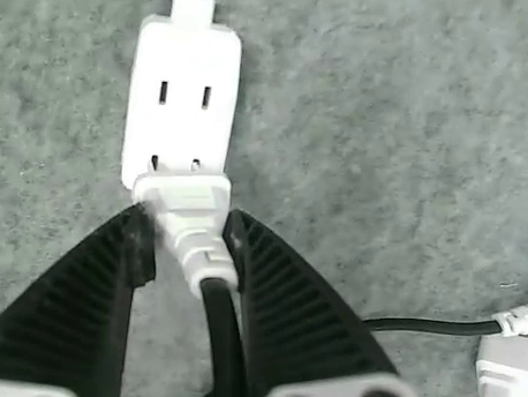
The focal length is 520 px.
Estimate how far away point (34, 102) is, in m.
0.16
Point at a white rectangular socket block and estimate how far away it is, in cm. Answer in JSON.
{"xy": [185, 79], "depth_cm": 14.1}
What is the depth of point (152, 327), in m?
0.20
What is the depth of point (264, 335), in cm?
9.2
